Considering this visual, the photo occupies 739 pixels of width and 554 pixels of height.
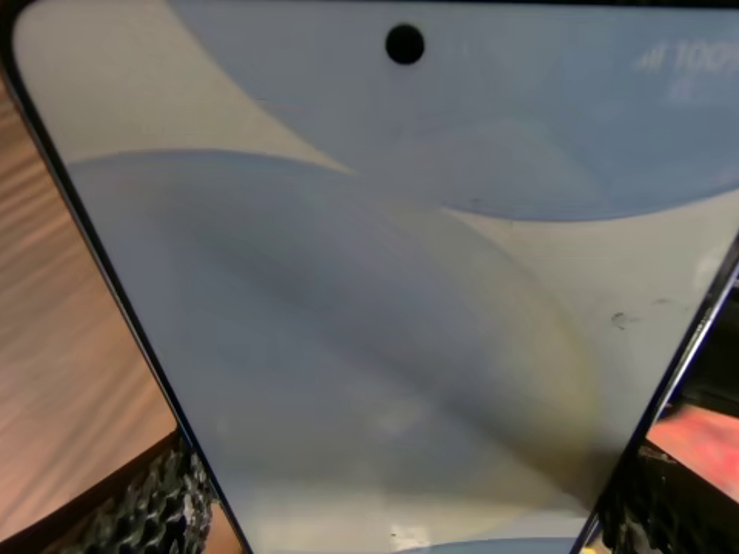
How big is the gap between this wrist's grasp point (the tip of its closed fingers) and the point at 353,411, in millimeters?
25

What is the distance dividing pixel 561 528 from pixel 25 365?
142 millimetres

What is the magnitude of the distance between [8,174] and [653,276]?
136mm

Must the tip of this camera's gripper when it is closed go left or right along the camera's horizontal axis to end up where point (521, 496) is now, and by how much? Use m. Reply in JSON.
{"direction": "right", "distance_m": 0.019}

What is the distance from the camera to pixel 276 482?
89 millimetres

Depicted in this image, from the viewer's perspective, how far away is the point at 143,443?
199mm

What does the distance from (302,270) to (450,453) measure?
40 millimetres

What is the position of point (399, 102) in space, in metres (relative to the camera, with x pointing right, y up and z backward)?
(0.003, 0.018, -0.051)

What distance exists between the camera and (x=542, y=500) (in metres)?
0.086

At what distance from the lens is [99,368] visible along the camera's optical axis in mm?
167

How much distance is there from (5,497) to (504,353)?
6.30 inches

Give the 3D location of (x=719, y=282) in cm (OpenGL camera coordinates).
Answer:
(4.3, -0.1, -5.7)

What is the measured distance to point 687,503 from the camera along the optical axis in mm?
64

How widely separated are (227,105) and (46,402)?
140 millimetres

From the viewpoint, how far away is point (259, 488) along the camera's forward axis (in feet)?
0.295

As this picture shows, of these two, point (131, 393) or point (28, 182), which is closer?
point (28, 182)

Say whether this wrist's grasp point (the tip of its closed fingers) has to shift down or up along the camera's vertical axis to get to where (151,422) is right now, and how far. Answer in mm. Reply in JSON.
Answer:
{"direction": "down", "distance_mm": 22}

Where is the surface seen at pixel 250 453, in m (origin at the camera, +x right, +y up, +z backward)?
(-0.019, -0.029, -0.084)

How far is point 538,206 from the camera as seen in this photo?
0.179ft

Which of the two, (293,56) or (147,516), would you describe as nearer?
(293,56)

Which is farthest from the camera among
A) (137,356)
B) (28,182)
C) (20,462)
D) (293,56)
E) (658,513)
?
(137,356)

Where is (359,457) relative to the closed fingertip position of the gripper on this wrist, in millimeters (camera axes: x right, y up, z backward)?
(-9, 4, 12)

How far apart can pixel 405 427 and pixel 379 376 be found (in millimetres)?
11

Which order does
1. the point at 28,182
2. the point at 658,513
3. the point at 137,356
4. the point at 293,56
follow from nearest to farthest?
the point at 293,56
the point at 658,513
the point at 28,182
the point at 137,356

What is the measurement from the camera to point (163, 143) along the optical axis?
0.056 metres

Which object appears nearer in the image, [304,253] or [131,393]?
[304,253]

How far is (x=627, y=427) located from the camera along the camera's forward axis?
0.073 meters
